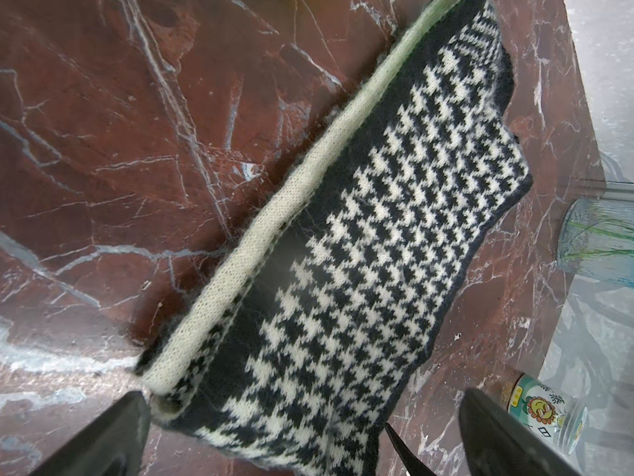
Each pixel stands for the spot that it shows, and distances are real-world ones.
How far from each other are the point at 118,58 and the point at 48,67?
0.026 metres

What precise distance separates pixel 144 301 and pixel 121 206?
4.7 cm

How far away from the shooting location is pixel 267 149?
181mm

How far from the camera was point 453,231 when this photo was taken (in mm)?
274

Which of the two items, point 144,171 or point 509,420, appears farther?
point 144,171

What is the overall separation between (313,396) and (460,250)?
0.578 feet

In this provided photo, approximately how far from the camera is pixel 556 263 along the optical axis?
0.571 metres

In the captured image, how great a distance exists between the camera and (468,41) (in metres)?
0.237

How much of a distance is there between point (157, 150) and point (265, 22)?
87mm

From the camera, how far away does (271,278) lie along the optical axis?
0.179 metres

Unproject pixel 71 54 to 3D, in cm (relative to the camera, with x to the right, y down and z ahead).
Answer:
(-9.9, -6.9, 11.8)

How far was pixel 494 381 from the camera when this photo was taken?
0.502 meters

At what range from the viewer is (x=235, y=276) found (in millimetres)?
168

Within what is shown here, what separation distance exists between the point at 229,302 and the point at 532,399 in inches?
23.39

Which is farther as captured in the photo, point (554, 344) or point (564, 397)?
point (554, 344)

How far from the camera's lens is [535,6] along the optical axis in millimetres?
342

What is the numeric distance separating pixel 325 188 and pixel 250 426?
13.4 cm

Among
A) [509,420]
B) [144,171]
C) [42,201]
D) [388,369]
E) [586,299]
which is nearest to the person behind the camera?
[509,420]

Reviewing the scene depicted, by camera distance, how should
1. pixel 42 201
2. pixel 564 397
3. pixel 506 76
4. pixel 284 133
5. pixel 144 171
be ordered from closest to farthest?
pixel 42 201 → pixel 144 171 → pixel 284 133 → pixel 506 76 → pixel 564 397

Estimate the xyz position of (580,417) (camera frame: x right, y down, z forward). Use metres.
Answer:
(0.411, 0.262, 0.514)

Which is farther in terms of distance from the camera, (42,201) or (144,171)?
(144,171)

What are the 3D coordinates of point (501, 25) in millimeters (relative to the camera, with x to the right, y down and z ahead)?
(180, -195, 308)

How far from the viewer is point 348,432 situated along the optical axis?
0.782 feet
